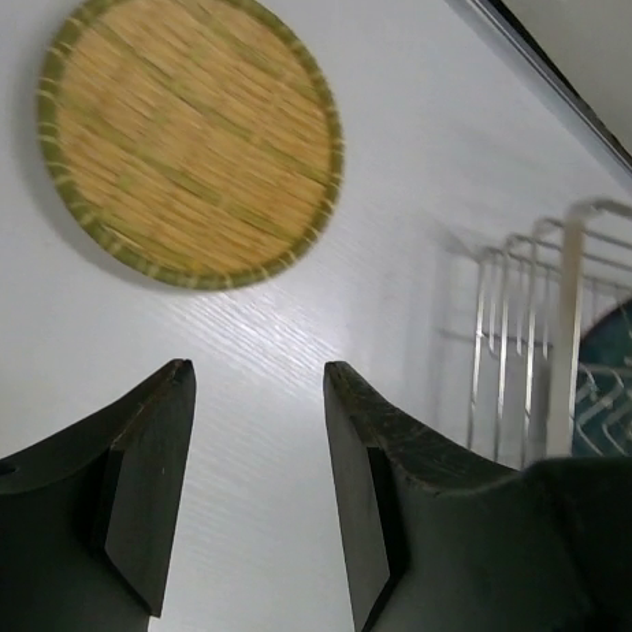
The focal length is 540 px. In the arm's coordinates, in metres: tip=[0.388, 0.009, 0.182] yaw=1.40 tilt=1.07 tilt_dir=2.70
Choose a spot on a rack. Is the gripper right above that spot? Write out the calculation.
Rack: at (549, 282)
Spot straight below the gripper: (136, 372)
Gap right in the picture ≈ 0.342 m
Gap up in the picture ≈ 0.073 m
Picture right, in the arm's axes = (cos(yaw), sin(yaw)) = (cos(1.40), sin(1.40)) = (0.170, 0.985)
Picture up, in the arm's axes = (-sin(yaw), cos(yaw)) = (-0.985, 0.170)
Move = gap right · picture right + gap up · picture up = 0.342 · (0.170, 0.985) + 0.073 · (-0.985, 0.170) = (-0.014, 0.349) m
Goal = tip + move = (0.388, 0.009) + (-0.014, 0.349) = (0.374, 0.358) m
Length of the move = √((-0.014)² + 0.349²) = 0.349 m
Lined up (within 0.02 m)? 0.349 ≥ 0.02, so no
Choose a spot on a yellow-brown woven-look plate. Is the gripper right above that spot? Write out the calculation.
Yellow-brown woven-look plate: at (189, 126)
Spot straight below the gripper: (136, 372)
Gap right in the picture ≈ 0.024 m
Gap up in the picture ≈ 0.139 m
Picture right, in the arm's axes = (cos(yaw), sin(yaw)) = (cos(1.40), sin(1.40)) = (0.170, 0.985)
Picture up, in the arm's axes = (-sin(yaw), cos(yaw)) = (-0.985, 0.170)
Move = gap right · picture right + gap up · picture up = 0.024 · (0.170, 0.985) + 0.139 · (-0.985, 0.170) = (-0.133, 0.047) m
Goal = tip + move = (0.388, 0.009) + (-0.133, 0.047) = (0.255, 0.056) m
Length of the move = √((-0.133)² + 0.047²) = 0.141 m
Lined up (within 0.02 m)? 0.141 ≥ 0.02, so no
